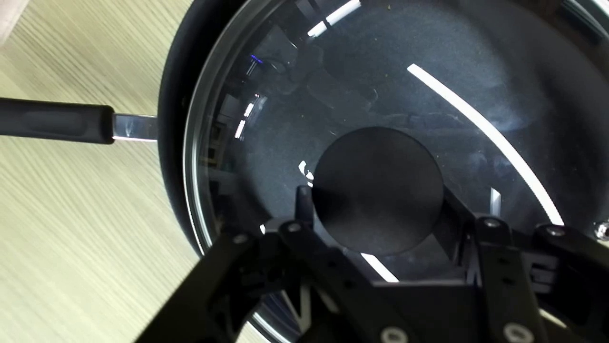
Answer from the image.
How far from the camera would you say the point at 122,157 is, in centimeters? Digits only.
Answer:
31.2
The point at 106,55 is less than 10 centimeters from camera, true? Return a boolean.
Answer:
False
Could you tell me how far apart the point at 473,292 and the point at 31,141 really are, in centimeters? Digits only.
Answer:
38.6
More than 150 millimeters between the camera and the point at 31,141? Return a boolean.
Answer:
True
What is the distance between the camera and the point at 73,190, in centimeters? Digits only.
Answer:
33.0
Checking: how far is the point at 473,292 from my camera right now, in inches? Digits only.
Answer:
3.7
